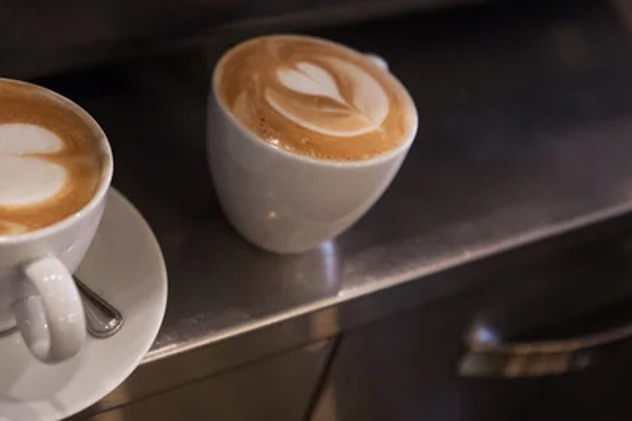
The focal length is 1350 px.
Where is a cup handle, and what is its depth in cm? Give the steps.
Pixel: (49, 310)
Endpoints: (40, 259), (58, 360)
Apparent size = √((58 - 40)² + (360 - 259)²) = 103 px
Actual size ≈ 3.6 cm
Depth = focal length × actual size / apparent size = 1350 × 3.6 / 103 = 47.2 cm
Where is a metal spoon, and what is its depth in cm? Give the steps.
Pixel: (98, 313)
Endpoints: (74, 277), (112, 335)
Apparent size = √((112 - 74)² + (335 - 277)²) = 69 px
Actual size ≈ 2.8 cm
Depth = focal length × actual size / apparent size = 1350 × 2.8 / 69 = 54.8 cm
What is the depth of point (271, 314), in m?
0.58
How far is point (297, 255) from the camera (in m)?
0.61
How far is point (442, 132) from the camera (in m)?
0.70
